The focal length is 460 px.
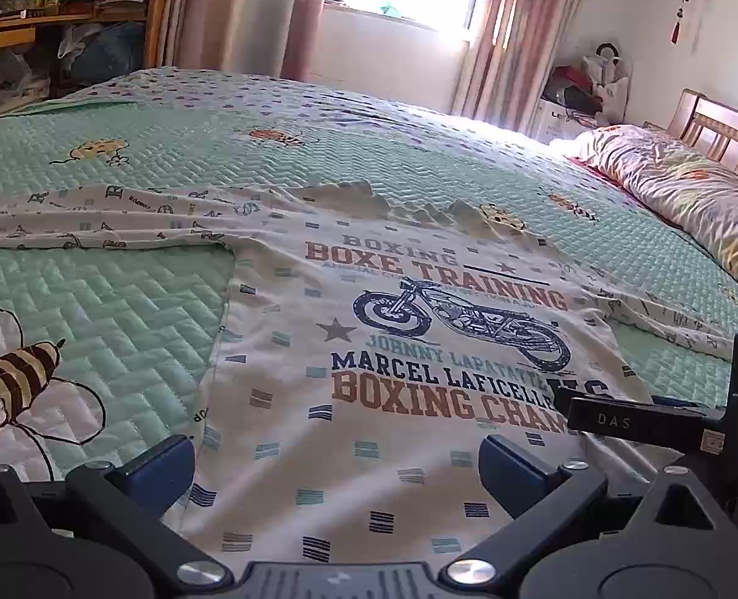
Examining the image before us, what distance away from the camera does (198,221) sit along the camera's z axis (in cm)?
41.0

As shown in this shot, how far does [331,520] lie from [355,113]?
3.799 ft

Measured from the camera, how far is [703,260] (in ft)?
3.023

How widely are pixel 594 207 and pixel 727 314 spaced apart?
401mm

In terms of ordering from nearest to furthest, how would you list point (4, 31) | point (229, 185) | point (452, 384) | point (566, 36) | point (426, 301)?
point (452, 384) → point (426, 301) → point (229, 185) → point (4, 31) → point (566, 36)

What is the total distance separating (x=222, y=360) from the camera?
25.5cm

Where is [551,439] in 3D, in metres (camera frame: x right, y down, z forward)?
(0.119, 0.088, 0.272)

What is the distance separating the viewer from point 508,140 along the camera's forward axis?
4.947 ft

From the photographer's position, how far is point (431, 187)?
69.4 centimetres

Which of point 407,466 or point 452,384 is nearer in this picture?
point 407,466

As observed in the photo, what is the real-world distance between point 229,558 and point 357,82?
8.456ft

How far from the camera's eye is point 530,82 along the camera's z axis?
2283 millimetres

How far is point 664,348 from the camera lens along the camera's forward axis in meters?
0.444

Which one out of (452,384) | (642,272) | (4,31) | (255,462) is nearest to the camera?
(255,462)

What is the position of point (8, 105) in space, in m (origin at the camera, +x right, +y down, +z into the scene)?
(-1.538, -0.889, 1.424)

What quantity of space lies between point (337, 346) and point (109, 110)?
768 millimetres

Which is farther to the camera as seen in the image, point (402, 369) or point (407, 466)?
point (402, 369)

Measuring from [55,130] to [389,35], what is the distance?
214.4cm

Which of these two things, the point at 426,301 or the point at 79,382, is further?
the point at 426,301

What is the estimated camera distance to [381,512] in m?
0.199

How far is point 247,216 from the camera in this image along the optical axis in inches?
17.22

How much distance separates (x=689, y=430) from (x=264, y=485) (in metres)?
0.241

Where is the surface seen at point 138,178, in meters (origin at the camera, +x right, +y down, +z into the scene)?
(-0.270, -0.148, 0.487)
